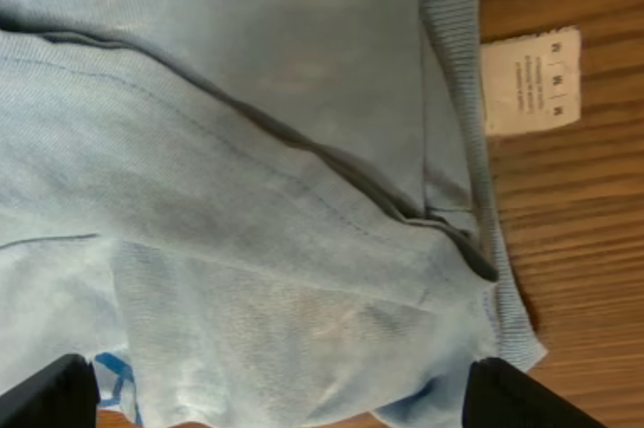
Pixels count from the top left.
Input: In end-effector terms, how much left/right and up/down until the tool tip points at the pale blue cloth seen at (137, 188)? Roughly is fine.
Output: Left by 4 centimeters, up by 0 centimeters.
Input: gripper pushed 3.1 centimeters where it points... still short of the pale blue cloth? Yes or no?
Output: Yes.
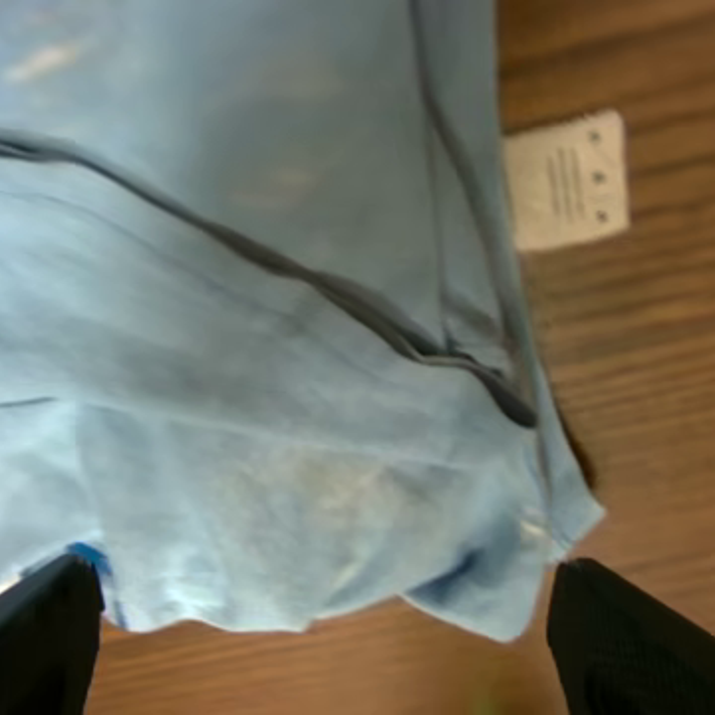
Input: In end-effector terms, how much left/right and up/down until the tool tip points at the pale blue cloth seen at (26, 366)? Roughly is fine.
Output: Left by 8 centimeters, up by 0 centimeters.
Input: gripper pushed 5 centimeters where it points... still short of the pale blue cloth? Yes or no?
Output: Yes.
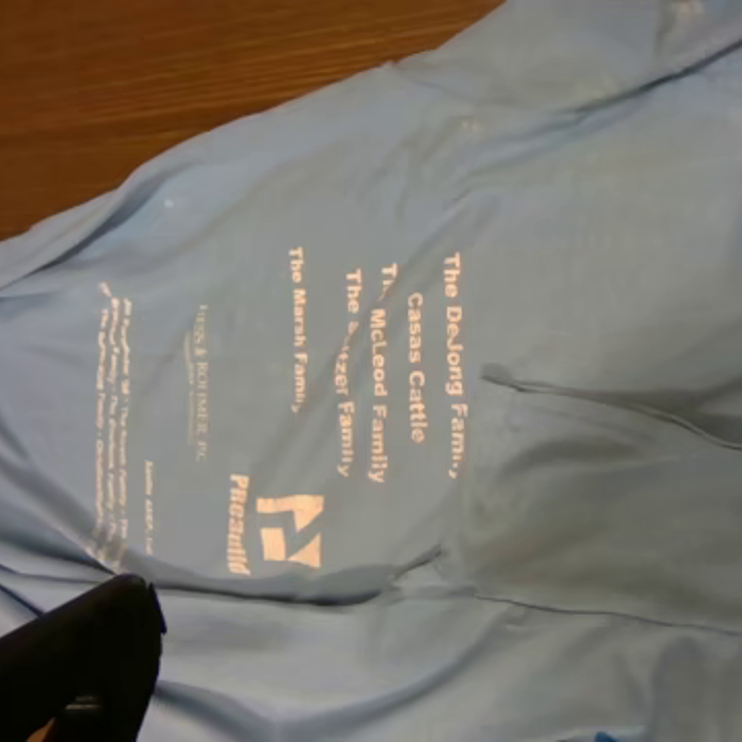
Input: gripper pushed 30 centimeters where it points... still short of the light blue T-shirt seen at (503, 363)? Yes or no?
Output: No.
